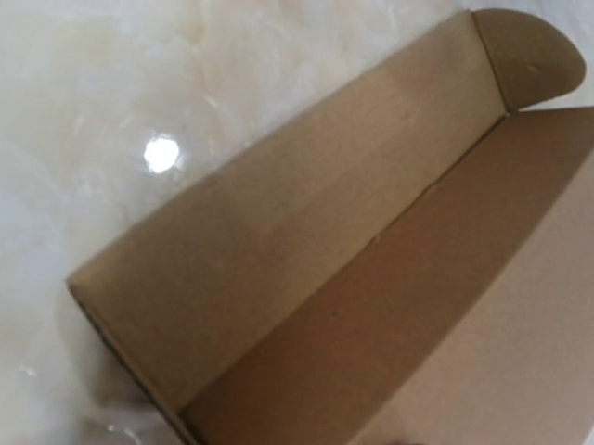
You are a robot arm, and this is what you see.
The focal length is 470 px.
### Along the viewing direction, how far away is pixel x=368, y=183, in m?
0.150 m

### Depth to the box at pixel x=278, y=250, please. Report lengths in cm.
13.3 cm

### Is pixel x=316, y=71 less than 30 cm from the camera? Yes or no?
yes

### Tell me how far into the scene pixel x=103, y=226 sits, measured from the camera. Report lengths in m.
0.109 m

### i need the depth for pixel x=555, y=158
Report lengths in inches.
5.6 in

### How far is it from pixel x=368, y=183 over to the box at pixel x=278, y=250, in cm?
3.8 cm

